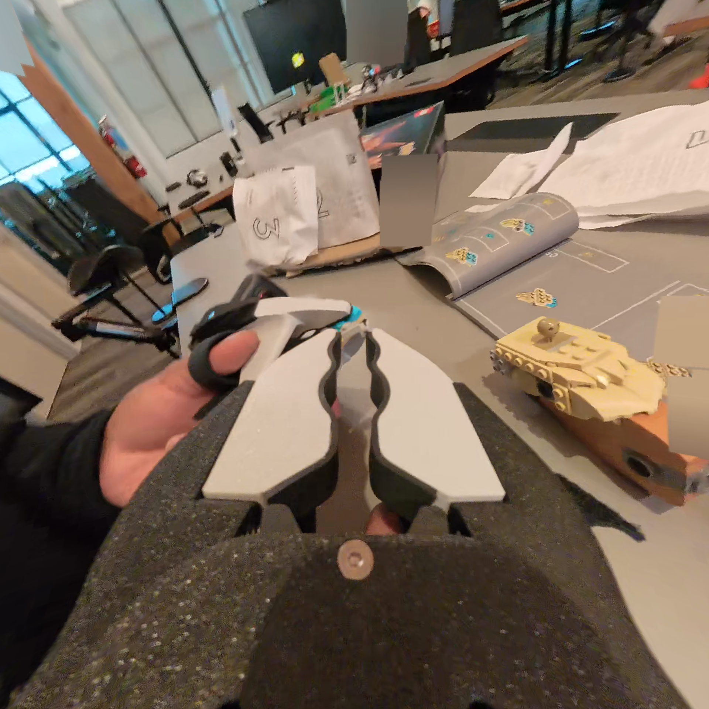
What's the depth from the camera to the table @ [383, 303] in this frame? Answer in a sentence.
The camera sees the table @ [383, 303] at a depth of 12.4 inches.

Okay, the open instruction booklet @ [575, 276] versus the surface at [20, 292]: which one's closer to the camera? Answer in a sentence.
Between the open instruction booklet @ [575, 276] and the surface at [20, 292], the one closer to the camera is the open instruction booklet @ [575, 276].

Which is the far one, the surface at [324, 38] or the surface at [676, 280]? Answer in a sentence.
Between the surface at [676, 280] and the surface at [324, 38], the one that lies farther from the camera is the surface at [324, 38].

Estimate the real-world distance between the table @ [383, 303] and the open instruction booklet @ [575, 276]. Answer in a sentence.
Between the table @ [383, 303] and the open instruction booklet @ [575, 276], the distance is 6.5 inches.

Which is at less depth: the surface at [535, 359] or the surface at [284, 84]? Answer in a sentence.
Between the surface at [535, 359] and the surface at [284, 84], the one more in the foreground is the surface at [535, 359].

